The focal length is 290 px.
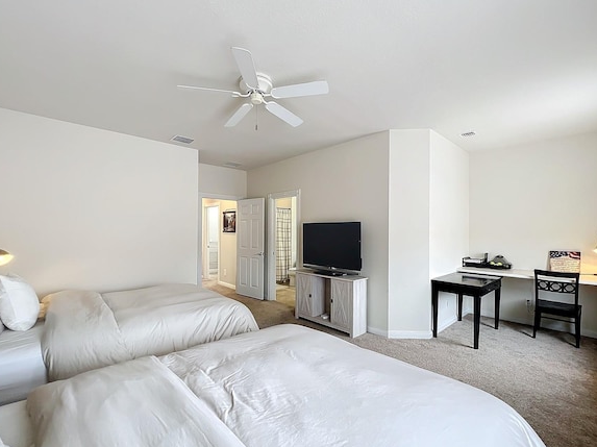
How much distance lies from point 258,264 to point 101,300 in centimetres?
320

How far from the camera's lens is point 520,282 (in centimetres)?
417

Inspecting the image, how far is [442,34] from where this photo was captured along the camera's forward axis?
195cm

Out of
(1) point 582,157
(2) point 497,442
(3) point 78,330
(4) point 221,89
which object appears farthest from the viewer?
(1) point 582,157

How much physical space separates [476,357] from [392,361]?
2.13 m

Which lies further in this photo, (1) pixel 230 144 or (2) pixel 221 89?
(1) pixel 230 144

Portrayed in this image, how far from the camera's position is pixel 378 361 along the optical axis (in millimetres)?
1530

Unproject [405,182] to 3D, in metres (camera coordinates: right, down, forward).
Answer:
(1.38, -0.51, 3.73)

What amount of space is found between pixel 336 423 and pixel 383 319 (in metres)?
2.96

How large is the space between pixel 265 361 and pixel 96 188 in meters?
3.46

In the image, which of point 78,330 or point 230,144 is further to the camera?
point 230,144

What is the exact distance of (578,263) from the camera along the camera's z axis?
3760 millimetres

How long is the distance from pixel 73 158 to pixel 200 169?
6.98 feet

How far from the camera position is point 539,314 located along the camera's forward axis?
139 inches

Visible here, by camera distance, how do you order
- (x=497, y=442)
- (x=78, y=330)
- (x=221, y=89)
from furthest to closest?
(x=221, y=89), (x=78, y=330), (x=497, y=442)

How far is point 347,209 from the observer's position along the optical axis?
4.22 m

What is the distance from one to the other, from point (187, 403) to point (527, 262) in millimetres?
4858

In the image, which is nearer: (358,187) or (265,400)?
(265,400)

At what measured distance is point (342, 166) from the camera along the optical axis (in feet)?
14.1

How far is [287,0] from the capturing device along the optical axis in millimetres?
1688

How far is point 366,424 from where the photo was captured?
101cm

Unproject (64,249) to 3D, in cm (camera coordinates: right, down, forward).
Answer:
(-277, 31, 348)

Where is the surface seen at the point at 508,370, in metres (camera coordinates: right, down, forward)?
(2.04, 1.42, 2.74)
